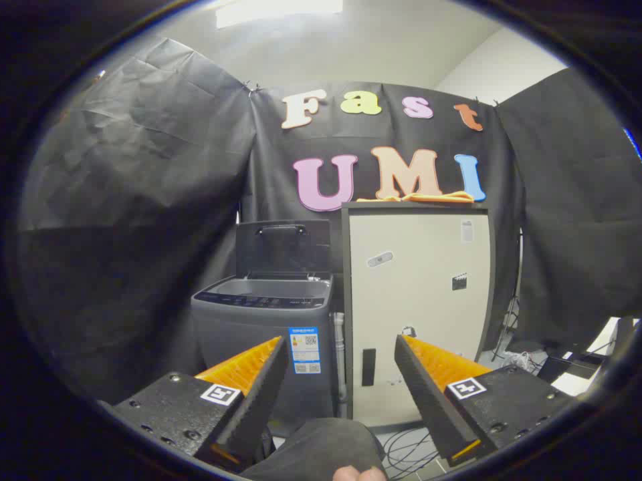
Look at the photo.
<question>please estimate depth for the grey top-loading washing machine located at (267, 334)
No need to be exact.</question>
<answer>44 cm</answer>
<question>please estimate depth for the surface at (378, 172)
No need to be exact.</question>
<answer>92 cm</answer>
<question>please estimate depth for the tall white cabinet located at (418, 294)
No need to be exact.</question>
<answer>42 cm</answer>
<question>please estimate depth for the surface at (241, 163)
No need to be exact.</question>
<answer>90 cm</answer>
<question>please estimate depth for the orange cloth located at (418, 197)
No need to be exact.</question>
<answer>41 cm</answer>
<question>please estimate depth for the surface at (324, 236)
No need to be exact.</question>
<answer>74 cm</answer>
